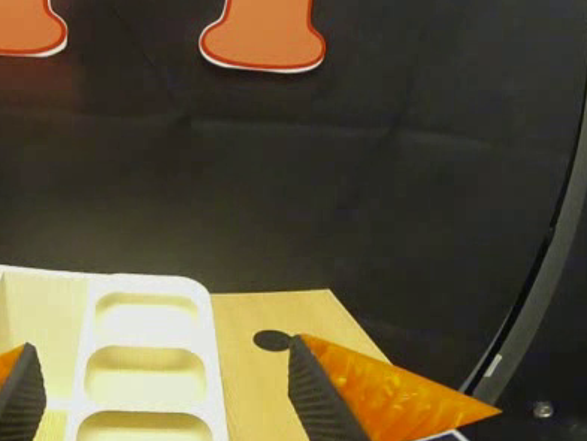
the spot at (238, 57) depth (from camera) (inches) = 20.8
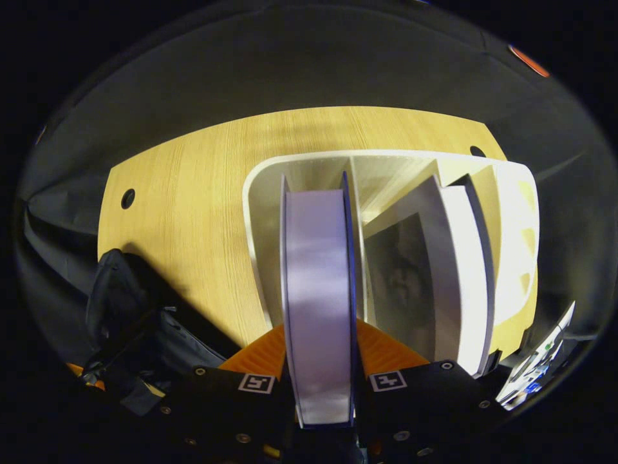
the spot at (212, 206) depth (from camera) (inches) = 13.9
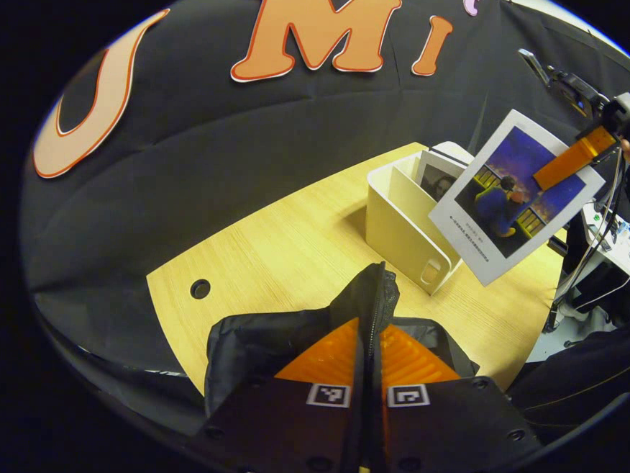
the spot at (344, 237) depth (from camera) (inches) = 23.1
